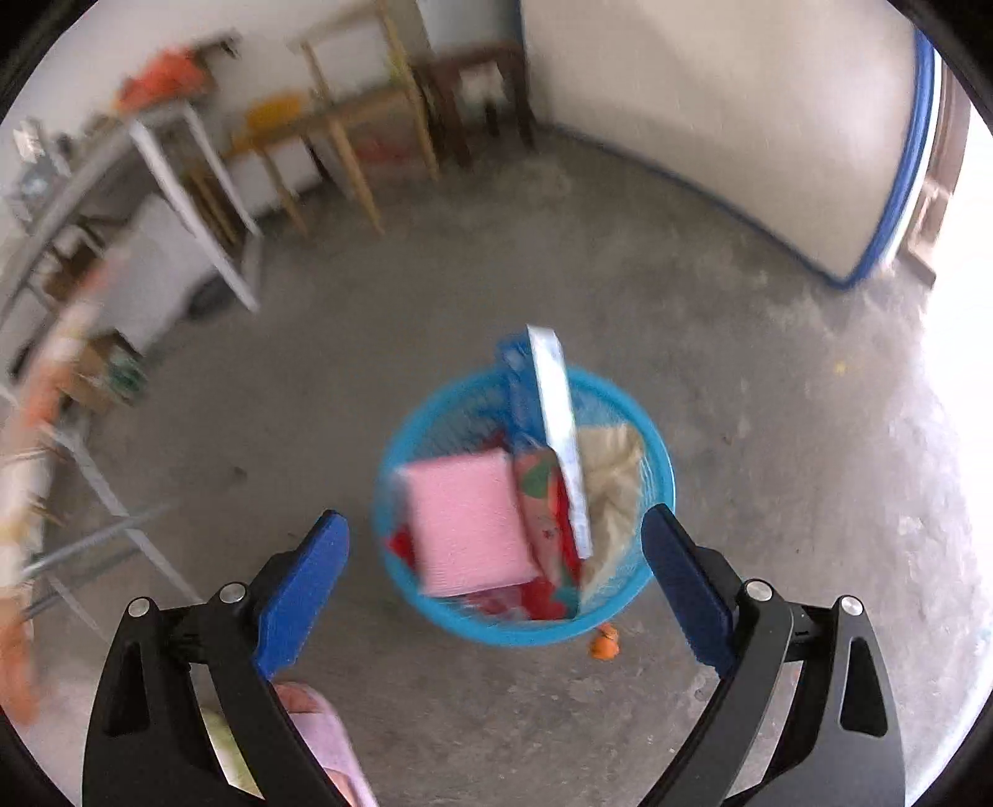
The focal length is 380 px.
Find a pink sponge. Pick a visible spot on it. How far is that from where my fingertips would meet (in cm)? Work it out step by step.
Where the fingertips would meet: pixel (495, 514), depth ≈ 12.9 cm
Pink sponge: pixel (467, 527), depth ≈ 26.3 cm
Forward = object depth - fingertip depth = 26.3 - 12.9 = 13.4 cm
Right of the fingertips ≈ -1.9 cm
Down from the fingertips ≈ 4.8 cm
Straight-line distance = √(forward² + right² + down²) = √(13.4² + (-1.9)² + 4.8²) = 14.4 cm
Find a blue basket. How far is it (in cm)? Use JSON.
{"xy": [460, 416], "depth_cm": 36.5}
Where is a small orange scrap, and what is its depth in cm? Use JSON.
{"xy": [605, 645], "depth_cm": 36.7}
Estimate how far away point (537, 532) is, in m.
0.260
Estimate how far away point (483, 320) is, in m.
0.686
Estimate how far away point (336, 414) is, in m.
0.638
